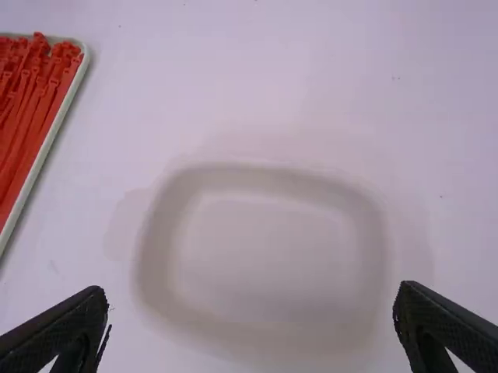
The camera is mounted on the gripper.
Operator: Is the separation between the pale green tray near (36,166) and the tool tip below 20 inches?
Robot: Yep.
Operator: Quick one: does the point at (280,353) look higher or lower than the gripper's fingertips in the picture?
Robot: Lower.
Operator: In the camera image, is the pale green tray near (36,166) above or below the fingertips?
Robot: Above.
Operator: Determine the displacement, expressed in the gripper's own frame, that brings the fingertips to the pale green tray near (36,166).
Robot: Left: 8.5 inches, then down: 1.5 inches, then forward: 8.4 inches.
